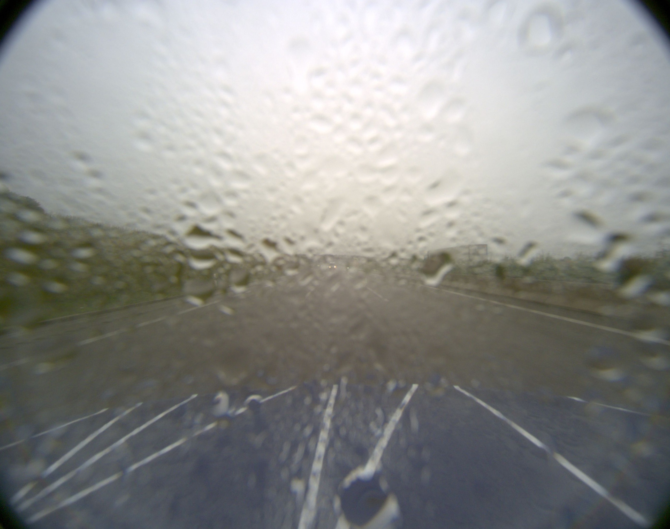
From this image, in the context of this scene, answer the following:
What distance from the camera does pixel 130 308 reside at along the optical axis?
990 cm

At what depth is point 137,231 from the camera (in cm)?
3028

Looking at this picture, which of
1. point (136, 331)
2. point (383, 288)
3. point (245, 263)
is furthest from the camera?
point (245, 263)

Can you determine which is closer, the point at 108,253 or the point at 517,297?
the point at 517,297

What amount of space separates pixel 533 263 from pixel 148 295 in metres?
19.6

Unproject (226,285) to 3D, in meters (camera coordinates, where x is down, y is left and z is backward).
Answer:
(1.59, 9.59, -20.52)

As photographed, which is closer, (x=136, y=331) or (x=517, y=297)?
(x=136, y=331)

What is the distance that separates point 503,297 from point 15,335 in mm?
15817

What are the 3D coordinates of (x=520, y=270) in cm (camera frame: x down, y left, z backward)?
(18, -886, -1132)

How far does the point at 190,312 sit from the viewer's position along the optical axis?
8804 millimetres

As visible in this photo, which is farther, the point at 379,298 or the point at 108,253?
the point at 108,253

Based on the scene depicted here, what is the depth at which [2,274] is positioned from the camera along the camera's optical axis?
9.38 metres

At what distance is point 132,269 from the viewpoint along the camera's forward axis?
15.5m

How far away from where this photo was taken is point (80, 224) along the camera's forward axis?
22318mm

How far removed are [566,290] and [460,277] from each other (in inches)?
242

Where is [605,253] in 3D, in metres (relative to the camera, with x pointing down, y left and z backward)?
(-0.42, -8.22, -7.19)

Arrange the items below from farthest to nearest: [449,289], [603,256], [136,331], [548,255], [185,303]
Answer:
1. [449,289]
2. [185,303]
3. [548,255]
4. [603,256]
5. [136,331]

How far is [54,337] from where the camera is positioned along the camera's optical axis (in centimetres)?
595

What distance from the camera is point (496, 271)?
11706 millimetres

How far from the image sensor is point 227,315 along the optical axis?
8.03m

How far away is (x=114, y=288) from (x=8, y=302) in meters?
4.10

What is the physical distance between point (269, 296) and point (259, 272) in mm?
25472

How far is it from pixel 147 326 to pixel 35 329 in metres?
3.12
